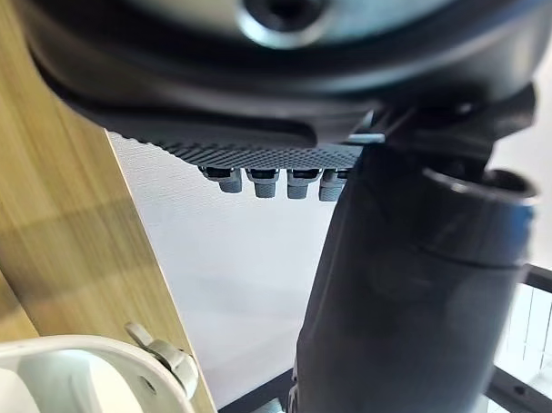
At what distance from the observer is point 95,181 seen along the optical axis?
0.12 metres

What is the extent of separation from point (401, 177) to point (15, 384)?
0.15 m

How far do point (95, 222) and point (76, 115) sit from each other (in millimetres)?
45

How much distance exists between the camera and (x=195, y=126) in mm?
55

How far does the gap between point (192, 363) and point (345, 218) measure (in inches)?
4.09

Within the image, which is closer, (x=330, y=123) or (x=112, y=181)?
(x=330, y=123)

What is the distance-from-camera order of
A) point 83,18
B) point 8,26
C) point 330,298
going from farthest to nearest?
point 8,26, point 330,298, point 83,18

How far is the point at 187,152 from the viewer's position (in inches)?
2.85

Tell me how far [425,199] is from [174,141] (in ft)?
0.18

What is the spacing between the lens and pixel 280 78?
0.141ft

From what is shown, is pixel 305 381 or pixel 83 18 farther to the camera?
pixel 305 381

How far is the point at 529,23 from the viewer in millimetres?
33

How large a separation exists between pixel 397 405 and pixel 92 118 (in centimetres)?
9.0

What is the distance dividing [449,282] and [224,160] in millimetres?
60

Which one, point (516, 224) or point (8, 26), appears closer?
point (516, 224)

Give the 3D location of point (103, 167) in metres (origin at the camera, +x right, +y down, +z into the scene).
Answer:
(-0.075, -0.017, 0.122)

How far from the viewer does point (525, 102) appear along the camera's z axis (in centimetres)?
4.4

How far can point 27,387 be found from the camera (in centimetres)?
10.3

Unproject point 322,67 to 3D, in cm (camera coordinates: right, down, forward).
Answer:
(0.7, -2.2, 4.3)

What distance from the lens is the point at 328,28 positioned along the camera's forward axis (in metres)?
0.04

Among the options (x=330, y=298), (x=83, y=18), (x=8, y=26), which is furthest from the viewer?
(x=8, y=26)

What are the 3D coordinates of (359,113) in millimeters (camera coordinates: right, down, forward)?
(15, -17, 50)

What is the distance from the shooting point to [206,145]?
2.52 inches
